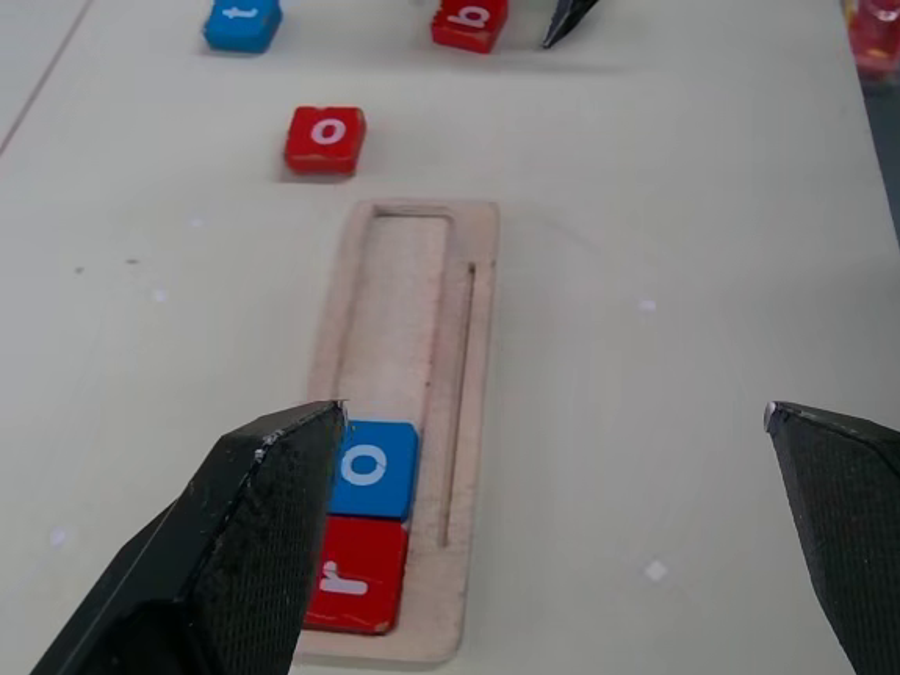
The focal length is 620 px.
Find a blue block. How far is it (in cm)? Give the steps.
Position in the image: (378, 461)
Edge pixels: (370, 516), (379, 422)
Size in pixels = √((379 − 370)² + (516 − 422)²) = 94 px
Actual size ≈ 3.0 cm
Depth = focal length × actual size ÷ size in pixels = 620 × 3.0 ÷ 94 = 19.8 cm
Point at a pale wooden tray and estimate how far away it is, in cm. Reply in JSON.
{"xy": [404, 328], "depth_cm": 22.0}
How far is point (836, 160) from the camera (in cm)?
25.7
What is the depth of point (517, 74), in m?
0.282
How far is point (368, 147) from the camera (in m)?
0.263
